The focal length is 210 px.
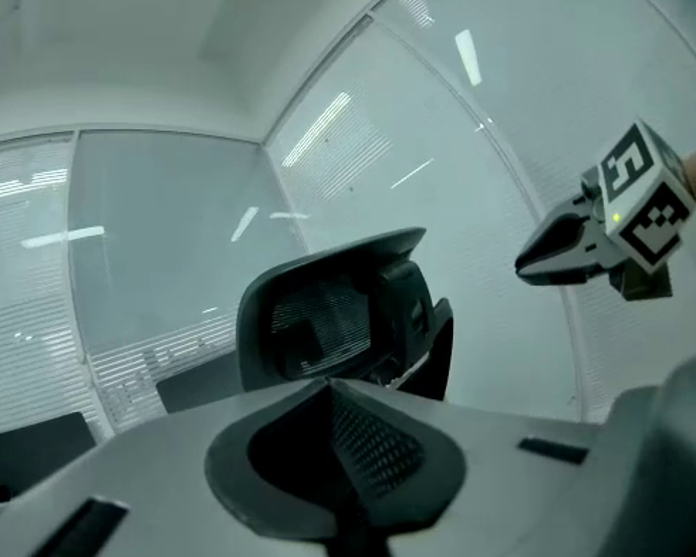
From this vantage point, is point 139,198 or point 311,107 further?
point 311,107

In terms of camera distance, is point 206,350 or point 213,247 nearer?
point 206,350

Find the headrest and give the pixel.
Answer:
[334,316]

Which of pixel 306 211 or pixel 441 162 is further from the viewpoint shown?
pixel 306 211

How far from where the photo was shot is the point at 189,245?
87.4 cm

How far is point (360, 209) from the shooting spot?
114.5 centimetres

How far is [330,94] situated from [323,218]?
2.591 feet

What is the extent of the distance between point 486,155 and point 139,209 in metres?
1.58

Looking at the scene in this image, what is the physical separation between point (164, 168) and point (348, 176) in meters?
1.06

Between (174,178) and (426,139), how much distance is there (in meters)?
1.33

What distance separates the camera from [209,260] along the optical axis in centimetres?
92.8

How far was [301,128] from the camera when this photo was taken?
1.25m

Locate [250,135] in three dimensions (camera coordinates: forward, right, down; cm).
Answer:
(142.8, -76.5, -116.3)

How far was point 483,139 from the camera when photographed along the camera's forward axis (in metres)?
0.73

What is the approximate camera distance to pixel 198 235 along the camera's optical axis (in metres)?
0.92

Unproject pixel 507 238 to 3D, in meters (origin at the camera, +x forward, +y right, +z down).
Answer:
(0.777, 0.657, -0.161)

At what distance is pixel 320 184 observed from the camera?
126.1cm

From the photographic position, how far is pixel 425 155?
2.908ft
